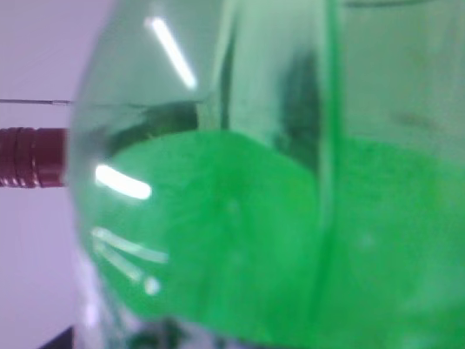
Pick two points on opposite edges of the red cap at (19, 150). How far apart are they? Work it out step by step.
Physical span ≈ 2.9 cm
Edge pixels: (19, 187), (20, 127)
Span in the image = √((20 − 19)² + (187 − 127)²) = 60 px
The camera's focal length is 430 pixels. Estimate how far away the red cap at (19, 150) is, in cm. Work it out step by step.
Depth = focal length × physical span ÷ span in the image = 430 × 2.9 ÷ 60 = 20.8 cm
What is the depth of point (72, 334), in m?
0.081
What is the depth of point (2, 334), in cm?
46.6
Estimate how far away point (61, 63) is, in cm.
39.6
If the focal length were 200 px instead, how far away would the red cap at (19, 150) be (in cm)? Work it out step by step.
Depth = focal length × physical span ÷ span in the image = 200 × 2.9 ÷ 60 = 9.7 cm
